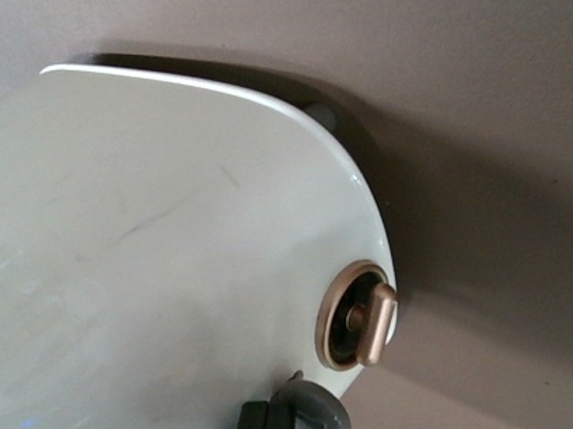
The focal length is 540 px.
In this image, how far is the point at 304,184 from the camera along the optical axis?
171 millimetres

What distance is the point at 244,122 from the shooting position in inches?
7.13

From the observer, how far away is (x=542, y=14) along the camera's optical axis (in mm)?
131

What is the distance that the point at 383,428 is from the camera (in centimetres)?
32.9

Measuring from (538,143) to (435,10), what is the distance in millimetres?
47

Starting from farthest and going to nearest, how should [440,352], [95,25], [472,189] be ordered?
1. [95,25]
2. [440,352]
3. [472,189]

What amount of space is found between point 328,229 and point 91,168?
0.076 metres

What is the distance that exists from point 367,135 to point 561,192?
0.068 metres

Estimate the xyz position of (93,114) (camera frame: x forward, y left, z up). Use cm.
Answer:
(20.1, 7.0, 3.6)

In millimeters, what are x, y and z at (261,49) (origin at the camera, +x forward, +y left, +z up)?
(204, 9, 61)

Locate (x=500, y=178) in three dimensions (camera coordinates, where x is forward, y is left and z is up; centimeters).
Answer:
(16.6, -6.7, 1.1)

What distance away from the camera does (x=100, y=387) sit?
0.129 metres

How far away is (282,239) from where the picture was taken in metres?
0.163

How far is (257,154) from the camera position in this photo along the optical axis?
171 mm

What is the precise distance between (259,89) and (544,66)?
112mm

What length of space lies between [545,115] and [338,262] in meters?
0.076

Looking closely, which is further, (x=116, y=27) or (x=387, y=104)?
(x=116, y=27)

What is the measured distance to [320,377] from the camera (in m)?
0.183

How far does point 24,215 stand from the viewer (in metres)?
0.155

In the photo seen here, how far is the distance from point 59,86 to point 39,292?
125 mm

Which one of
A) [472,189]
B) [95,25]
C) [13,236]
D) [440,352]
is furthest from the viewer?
[95,25]

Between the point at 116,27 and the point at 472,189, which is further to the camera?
the point at 116,27
